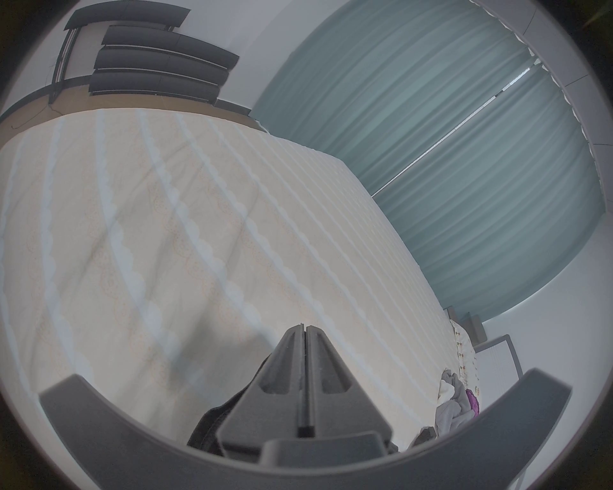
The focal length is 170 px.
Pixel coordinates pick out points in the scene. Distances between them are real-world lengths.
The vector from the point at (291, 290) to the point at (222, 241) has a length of 10.4cm.
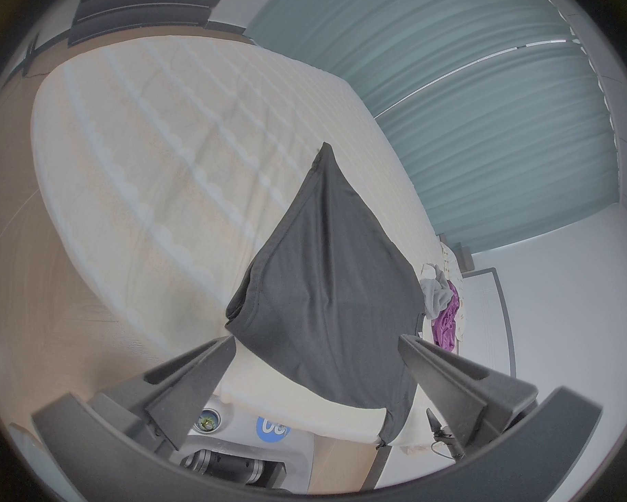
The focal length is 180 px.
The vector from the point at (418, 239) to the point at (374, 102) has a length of 121.7cm.
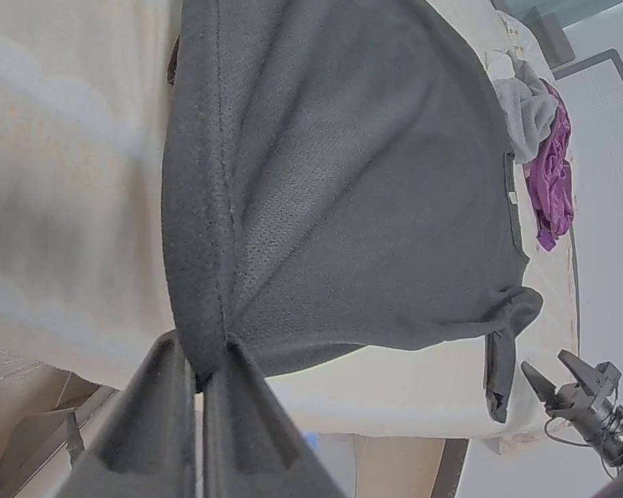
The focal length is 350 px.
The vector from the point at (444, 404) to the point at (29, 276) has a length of 33.0cm.
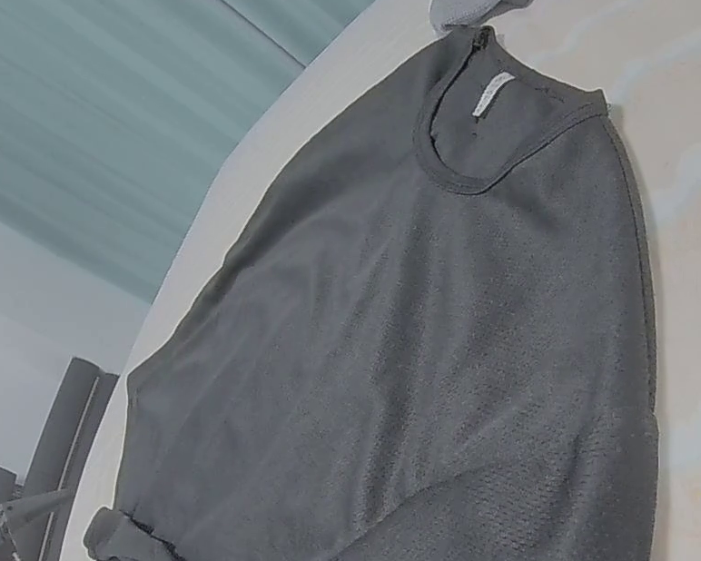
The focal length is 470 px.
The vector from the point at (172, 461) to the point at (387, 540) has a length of 28.9cm.
